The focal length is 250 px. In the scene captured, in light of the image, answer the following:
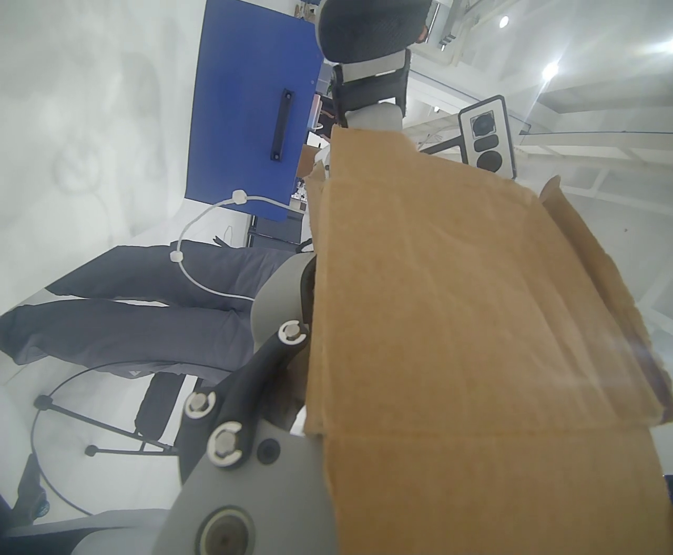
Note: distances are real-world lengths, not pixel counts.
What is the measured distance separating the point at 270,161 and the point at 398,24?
483 mm

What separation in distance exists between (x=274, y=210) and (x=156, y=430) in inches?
47.69

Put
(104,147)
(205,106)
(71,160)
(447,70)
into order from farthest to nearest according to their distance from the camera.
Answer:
(447,70) → (205,106) → (104,147) → (71,160)

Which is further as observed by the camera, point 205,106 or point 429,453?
point 205,106

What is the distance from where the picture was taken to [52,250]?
0.211m

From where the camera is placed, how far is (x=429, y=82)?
5.027m

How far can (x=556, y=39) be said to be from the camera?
3570mm

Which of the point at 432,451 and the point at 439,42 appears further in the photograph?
the point at 439,42

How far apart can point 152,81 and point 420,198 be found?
0.382 meters

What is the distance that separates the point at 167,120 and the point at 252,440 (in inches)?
17.48

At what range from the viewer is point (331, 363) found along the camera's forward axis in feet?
0.198

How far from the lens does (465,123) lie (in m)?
0.199

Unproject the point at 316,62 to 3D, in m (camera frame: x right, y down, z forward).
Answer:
(-0.022, -0.438, 0.495)

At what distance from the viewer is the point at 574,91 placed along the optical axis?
3.918 m

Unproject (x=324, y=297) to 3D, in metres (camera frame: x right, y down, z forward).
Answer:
(-0.001, 0.005, 0.069)

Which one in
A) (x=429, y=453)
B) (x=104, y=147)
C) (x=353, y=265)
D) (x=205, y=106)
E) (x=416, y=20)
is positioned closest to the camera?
(x=429, y=453)

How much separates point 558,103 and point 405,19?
6.885 metres

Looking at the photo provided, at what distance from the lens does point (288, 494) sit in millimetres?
51

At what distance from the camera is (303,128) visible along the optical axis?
541mm

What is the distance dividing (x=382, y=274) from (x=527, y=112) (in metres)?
7.087

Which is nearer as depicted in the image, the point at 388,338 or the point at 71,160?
the point at 388,338

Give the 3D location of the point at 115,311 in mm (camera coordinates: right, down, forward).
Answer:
(-693, 111, 795)

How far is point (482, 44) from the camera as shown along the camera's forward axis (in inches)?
190.63
